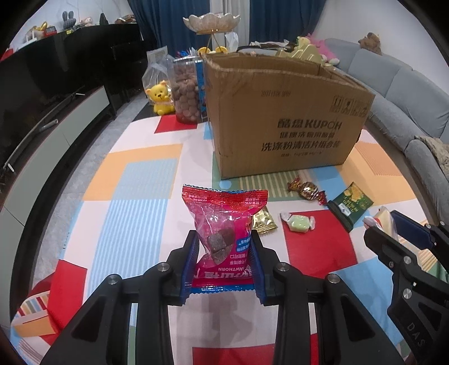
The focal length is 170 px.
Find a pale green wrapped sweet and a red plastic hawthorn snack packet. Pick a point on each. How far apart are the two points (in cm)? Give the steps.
Pale green wrapped sweet: pixel (299, 223), depth ≈ 18.6 cm
Red plastic hawthorn snack packet: pixel (224, 225), depth ≈ 9.6 cm
Offset across the image ≈ 9.1 cm
Depth offset = 18.6 − 9.6 = 9.0 cm
Distance = √(offset across the image² + depth offset²) = √(9.1² + 9.0²) = 12.8 cm
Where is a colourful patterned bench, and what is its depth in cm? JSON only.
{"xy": [135, 191], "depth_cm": 24.0}
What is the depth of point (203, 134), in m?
0.33
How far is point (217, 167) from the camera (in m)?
0.26
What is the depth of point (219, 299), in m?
0.15
